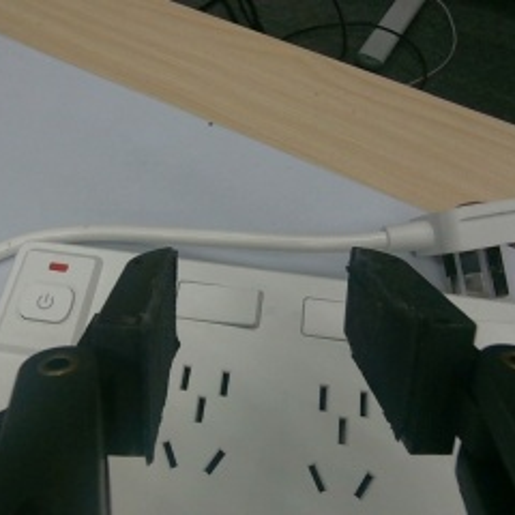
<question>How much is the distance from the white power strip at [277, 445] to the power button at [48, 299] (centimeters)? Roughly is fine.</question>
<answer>9 cm</answer>
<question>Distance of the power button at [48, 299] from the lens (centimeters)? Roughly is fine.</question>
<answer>16 cm</answer>
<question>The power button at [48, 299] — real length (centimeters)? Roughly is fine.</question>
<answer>2 cm</answer>
